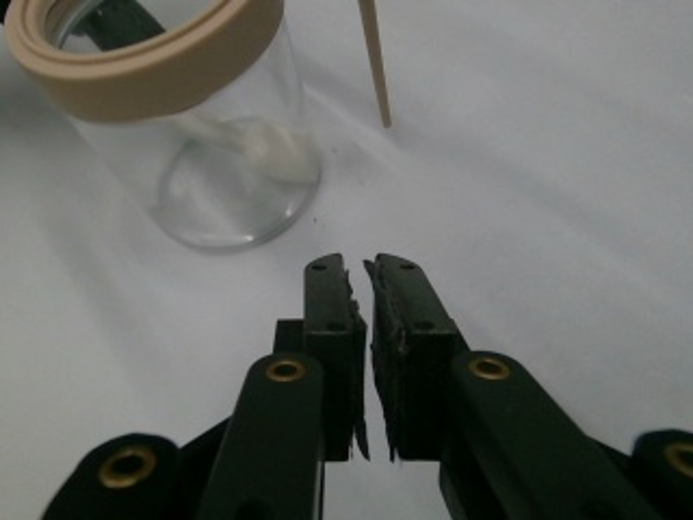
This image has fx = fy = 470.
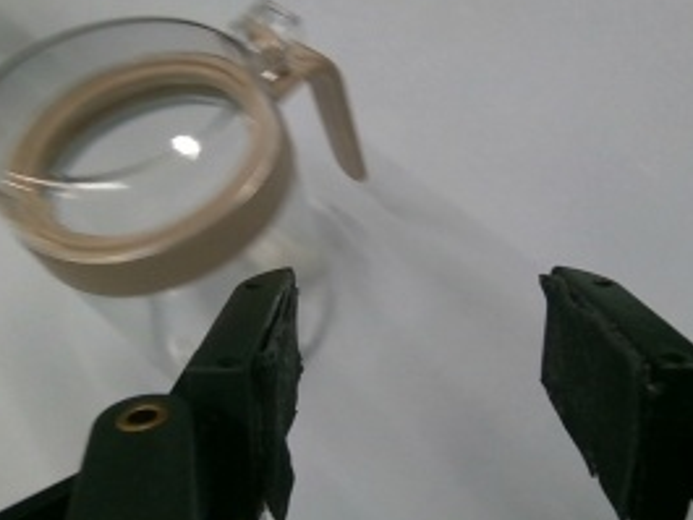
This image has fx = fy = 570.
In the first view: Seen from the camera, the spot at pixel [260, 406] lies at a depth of 6.0 centimetres.
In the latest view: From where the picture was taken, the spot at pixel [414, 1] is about 33.7 centimetres away.
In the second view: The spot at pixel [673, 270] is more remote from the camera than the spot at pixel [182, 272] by 7.5 centimetres.
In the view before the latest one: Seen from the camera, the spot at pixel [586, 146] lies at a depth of 19.8 centimetres.
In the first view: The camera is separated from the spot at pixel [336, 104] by 22.6 centimetres.
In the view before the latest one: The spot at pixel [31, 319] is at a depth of 18.7 centimetres.
